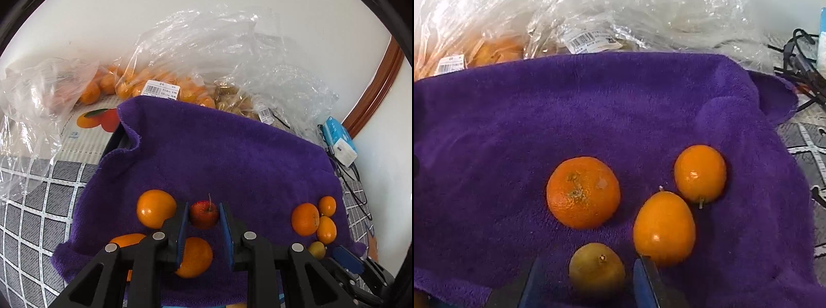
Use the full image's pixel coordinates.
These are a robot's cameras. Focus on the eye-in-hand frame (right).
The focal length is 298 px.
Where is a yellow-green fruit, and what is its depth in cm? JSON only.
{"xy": [597, 270], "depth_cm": 12.3}
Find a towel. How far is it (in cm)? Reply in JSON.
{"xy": [582, 111], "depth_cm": 24.0}
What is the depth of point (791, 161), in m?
0.151
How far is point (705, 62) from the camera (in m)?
0.209
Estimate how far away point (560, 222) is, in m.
0.177
